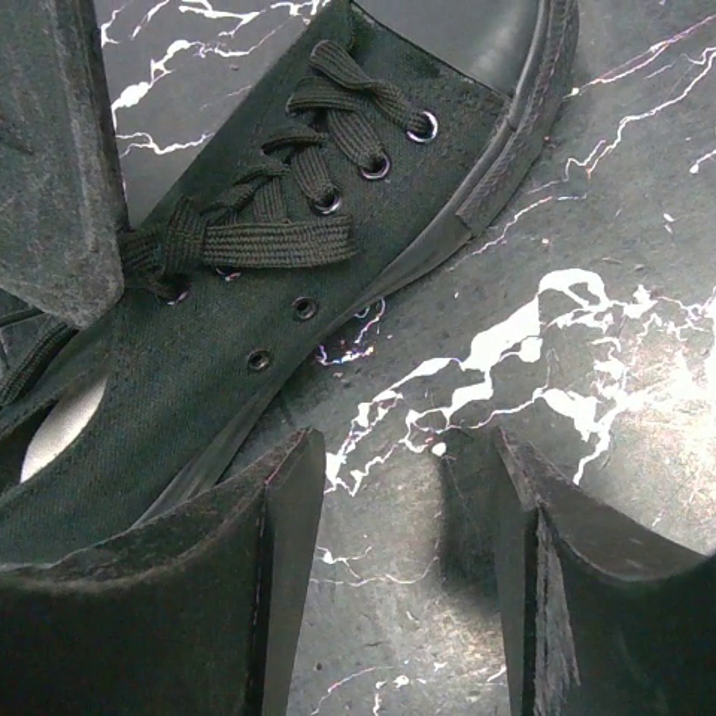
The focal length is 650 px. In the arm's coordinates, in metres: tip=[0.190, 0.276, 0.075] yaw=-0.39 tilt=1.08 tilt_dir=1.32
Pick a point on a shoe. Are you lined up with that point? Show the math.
Shoe: at (363, 164)
Where the gripper would land if it went straight down: (457, 455)
Error right in the picture: about -0.014 m
Error up in the picture: about 0.076 m
Picture right, in the arm's axes = (cos(yaw), sin(yaw)) = (cos(-0.39), sin(-0.39)) = (0.925, -0.380)
Picture up, in the arm's axes = (-sin(yaw), cos(yaw)) = (0.380, 0.925)
Move = error right * picture right + error up * picture up = -0.014 * (0.925, -0.380) + 0.076 * (0.380, 0.925) = (0.016, 0.076) m
Target = tip + move = (0.190, 0.276) + (0.016, 0.076) = (0.206, 0.352) m
Length of the move = sqrt(0.016^2 + 0.076^2) = 0.078 m
Lined up (within 0.02 m)? 0.078 >= 0.02, so no
